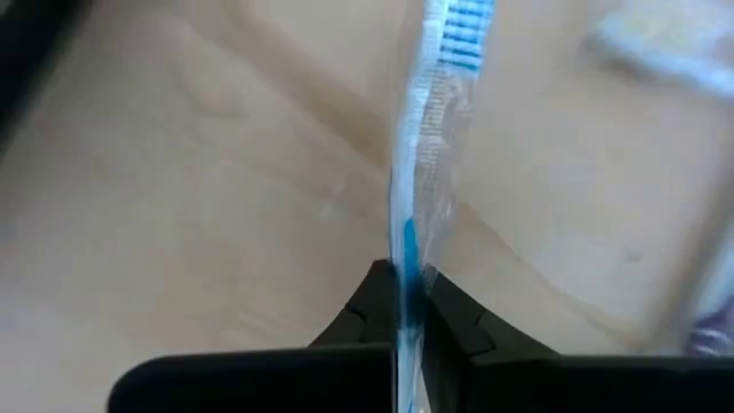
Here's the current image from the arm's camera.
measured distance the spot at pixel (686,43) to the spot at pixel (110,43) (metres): 0.171
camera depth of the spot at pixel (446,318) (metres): 0.071
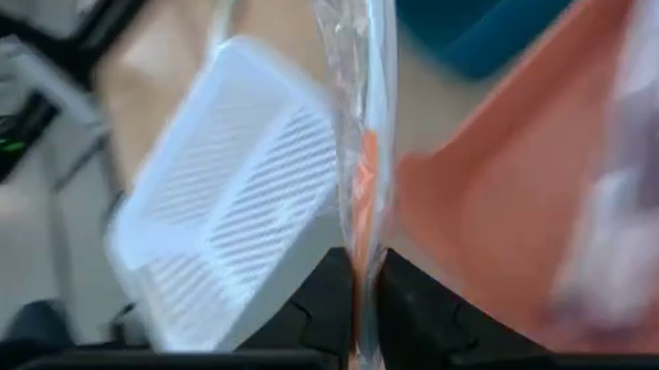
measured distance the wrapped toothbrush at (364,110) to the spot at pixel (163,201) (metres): 0.306
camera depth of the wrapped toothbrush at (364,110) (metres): 0.097
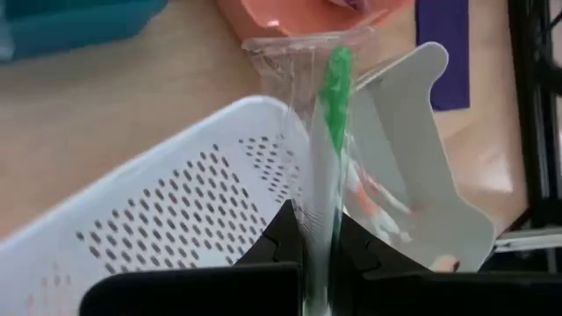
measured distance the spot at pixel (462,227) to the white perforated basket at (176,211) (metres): 0.259
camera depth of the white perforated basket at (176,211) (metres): 0.189
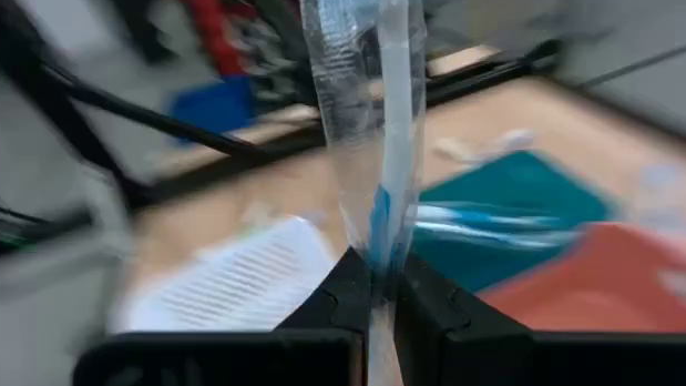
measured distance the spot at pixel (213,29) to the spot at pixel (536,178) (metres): 2.276
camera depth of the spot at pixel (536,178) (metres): 0.397
